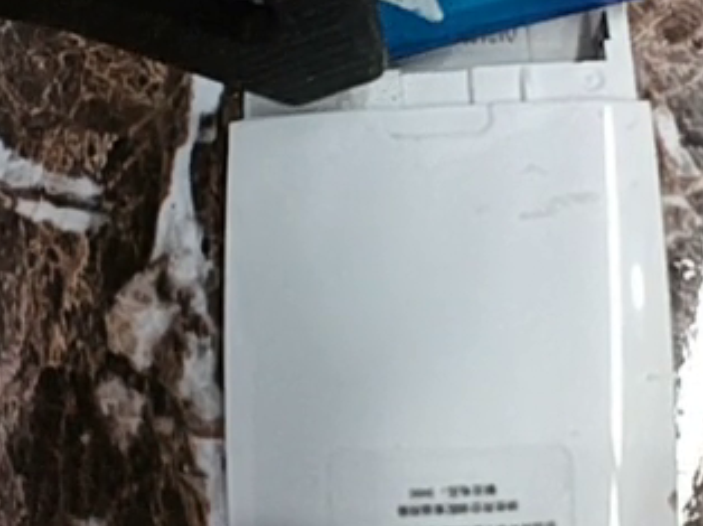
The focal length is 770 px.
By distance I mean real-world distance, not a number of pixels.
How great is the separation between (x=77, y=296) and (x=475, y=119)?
0.220 feet

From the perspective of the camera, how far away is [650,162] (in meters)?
0.088

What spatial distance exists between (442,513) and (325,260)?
0.033m

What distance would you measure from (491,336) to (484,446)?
0.013 metres

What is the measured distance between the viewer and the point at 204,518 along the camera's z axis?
107 mm

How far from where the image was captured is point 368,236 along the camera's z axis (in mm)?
92

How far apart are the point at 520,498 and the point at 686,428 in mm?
31

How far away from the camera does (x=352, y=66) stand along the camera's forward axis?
3.39 inches

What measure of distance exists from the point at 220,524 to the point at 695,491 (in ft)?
0.221

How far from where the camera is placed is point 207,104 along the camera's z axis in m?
0.117

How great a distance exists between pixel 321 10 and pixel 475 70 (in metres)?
0.027

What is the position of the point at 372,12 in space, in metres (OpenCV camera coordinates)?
(0.002, -0.026, 0.078)

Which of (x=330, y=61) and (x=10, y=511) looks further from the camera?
(x=10, y=511)

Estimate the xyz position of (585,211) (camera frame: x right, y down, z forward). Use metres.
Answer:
(0.028, -0.006, 0.088)

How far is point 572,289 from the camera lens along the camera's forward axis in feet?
0.283

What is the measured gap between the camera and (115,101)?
0.395ft

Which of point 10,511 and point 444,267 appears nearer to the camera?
point 444,267

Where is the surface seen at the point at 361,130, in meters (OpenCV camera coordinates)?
(0.001, -0.016, 0.095)

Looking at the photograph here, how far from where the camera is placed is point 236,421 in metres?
0.092

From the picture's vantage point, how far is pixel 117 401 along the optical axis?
0.368ft

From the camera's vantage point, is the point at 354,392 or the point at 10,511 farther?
the point at 10,511
